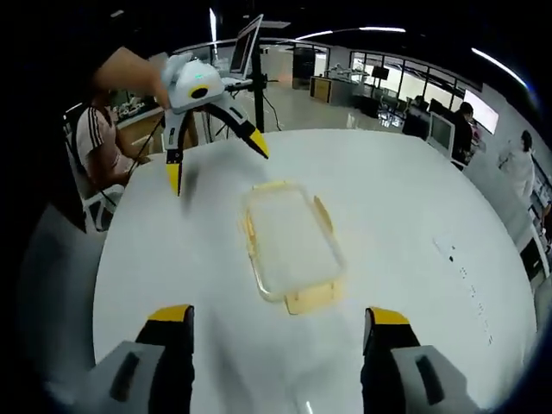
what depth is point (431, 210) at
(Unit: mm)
286
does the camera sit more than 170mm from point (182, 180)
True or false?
true
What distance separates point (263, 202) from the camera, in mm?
286
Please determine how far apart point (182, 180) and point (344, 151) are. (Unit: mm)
391
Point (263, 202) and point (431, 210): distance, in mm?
354
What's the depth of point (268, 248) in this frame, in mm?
229
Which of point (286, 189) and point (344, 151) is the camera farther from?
point (344, 151)
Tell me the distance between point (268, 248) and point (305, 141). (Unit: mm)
346
